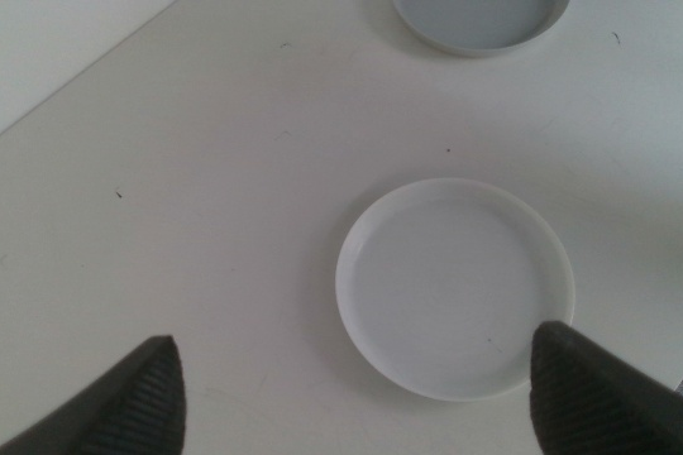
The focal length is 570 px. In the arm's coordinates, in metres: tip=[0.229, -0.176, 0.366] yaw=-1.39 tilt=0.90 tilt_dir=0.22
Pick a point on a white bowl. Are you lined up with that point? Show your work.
White bowl: at (455, 285)
Going straight down, the gripper lands: below the image
Offset right in the image ≈ 0.065 m
Offset up in the image ≈ 0.151 m
Image right, in the arm's axes = (cos(yaw), sin(yaw)) = (cos(-1.39), sin(-1.39)) = (0.180, -0.984)
Image up, in the arm's axes = (-sin(yaw), cos(yaw)) = (0.984, 0.180)
Move = offset right × image right + offset up × image up = 0.065 × (0.180, -0.984) + 0.151 × (0.984, 0.180) = (0.160, -0.037) m
Target = tip + move = (0.229, -0.176) + (0.160, -0.037) = (0.389, -0.213) m
Distance to move = √(0.160² + (-0.037)²) = 0.164 m
Lined up (within 0.02 m)? 0.164 ≥ 0.02, so no
